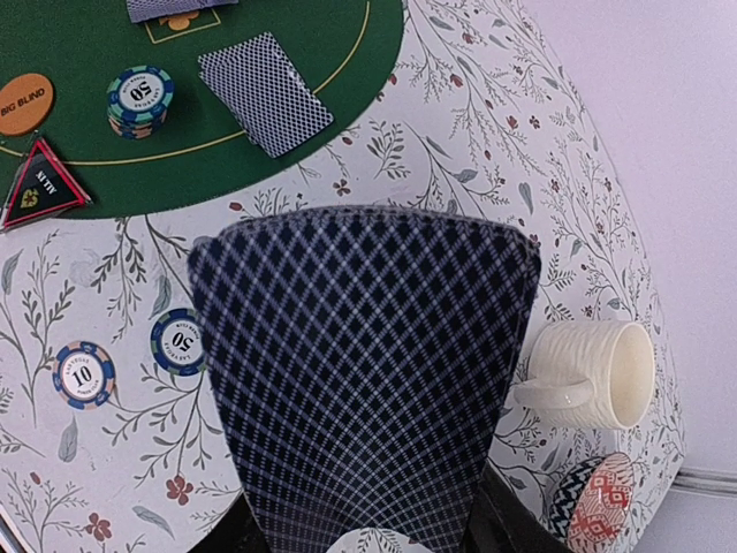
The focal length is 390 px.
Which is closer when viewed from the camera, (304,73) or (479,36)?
(304,73)

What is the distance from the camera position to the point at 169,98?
0.635 ft

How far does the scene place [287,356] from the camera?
0.184 ft

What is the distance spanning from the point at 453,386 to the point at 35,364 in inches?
9.30

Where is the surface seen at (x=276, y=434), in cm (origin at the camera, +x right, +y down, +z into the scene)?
(-1.6, 2.7, 6.0)

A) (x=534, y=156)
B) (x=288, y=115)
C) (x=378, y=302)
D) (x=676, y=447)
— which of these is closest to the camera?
(x=378, y=302)

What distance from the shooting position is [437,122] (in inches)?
12.50

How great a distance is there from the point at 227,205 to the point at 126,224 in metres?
0.066

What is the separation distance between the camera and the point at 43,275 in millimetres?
176

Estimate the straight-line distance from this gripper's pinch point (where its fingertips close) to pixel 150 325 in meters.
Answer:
0.172

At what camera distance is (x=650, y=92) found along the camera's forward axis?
1.181ft

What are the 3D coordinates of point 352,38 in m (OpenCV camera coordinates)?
(-0.015, -0.200, 0.293)

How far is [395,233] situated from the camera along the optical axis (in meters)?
0.055

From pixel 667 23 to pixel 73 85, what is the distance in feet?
1.898

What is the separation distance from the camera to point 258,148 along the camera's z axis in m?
0.245

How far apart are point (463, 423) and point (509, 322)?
2.1cm

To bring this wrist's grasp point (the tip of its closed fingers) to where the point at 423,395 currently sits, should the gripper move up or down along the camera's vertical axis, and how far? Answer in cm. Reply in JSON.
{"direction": "up", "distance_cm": 3.2}

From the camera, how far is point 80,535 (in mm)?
157

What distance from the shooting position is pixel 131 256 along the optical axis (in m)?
0.203

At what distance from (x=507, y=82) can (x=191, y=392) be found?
41.0cm

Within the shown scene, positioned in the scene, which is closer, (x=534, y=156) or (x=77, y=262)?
(x=77, y=262)

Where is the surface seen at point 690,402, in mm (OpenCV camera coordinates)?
(505, 203, 454)

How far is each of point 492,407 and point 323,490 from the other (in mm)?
36

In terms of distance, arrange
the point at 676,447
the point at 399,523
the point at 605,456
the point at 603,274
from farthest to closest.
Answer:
the point at 676,447 → the point at 603,274 → the point at 605,456 → the point at 399,523

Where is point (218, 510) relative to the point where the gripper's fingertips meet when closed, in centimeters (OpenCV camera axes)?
(-9.6, 9.4, 10.6)

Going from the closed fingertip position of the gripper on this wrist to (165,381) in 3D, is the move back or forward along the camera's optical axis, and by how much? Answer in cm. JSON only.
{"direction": "forward", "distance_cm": 10.8}
